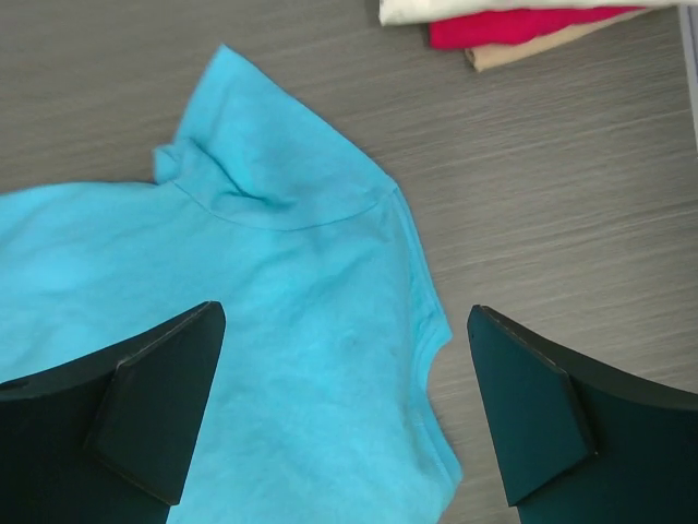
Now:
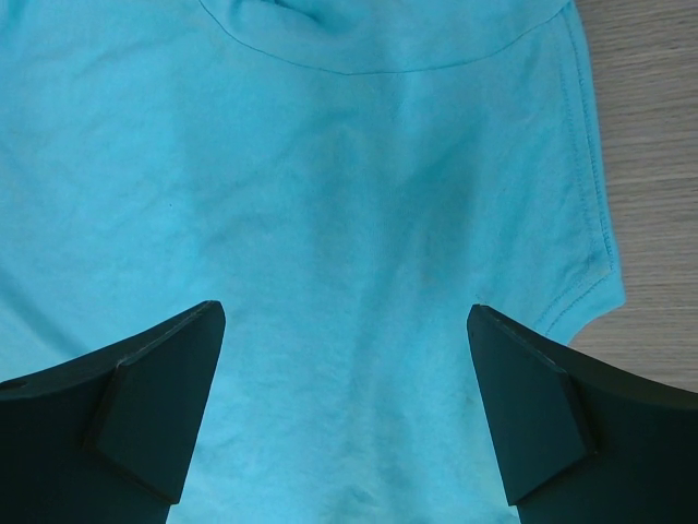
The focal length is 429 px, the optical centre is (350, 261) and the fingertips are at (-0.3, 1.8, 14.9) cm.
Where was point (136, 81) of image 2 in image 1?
[144, 248]
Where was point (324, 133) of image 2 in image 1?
[273, 266]
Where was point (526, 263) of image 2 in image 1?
[399, 323]
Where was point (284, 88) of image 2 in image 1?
[246, 242]
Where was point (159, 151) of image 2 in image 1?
[161, 290]
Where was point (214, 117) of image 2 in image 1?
[199, 264]
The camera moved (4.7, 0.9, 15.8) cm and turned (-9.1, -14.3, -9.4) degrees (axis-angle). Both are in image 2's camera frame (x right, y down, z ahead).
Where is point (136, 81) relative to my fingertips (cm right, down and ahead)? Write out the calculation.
Same point in image 1: (144, 248)
Lens distortion: small
With the camera's turn undone = (144, 248) rotated by (9.1, 14.3, 9.4) degrees = (270, 159)
Disparity in x = 270 - 136 = 134 px
Pixels from centre = 270 - 350 = -80 px
Depth = (focal length * move right - pixels from centre * move ahead) / disparity = (429 * 4.7 - (-80) * 15.8) / 134 = (2016.3 - (-1264)) / 134 = 3280.3 / 134 = 24.5 cm
Right of the camera ≈ -12.4 cm
Down from the camera ≈ -10.4 cm
From the fingertips = (right, down, depth) - fingertips = (-12.4, -10.4, 24.5) - (-0.3, 1.8, 14.9) = (-12.1, -12.2, 9.6) cm
Between the fingers? no
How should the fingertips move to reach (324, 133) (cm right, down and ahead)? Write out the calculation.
Same point in image 1: (273, 266)
Lens distortion: small
With the camera's turn undone = (273, 266) rotated by (9.1, 14.3, 9.4) degrees = (386, 194)
Disparity in x = 386 - 324 = 62 px
Pixels from centre = 386 - 350 = 36 px
Depth = (focal length * move right - pixels from centre * move ahead) / disparity = (429 * 4.7 - 36 * 15.8) / 62 = (2016.3 - 568.8) / 62 = 1447.5 / 62 = 23.3 cm
Right of the camera = (x - centre x) * depth / focal length = (324 - 350) * 23.3 / 429 = -1.4 cm
Down from the camera = (y - centre y) * depth / focal length = (133 - 261) * 23.3 / 429 = -7.0 cm
From the fingertips = (right, down, depth) - fingertips = (-1.4, -7.0, 23.3) - (-0.3, 1.8, 14.9) = (-1.1, -8.8, 8.4) cm
Between the fingers? no
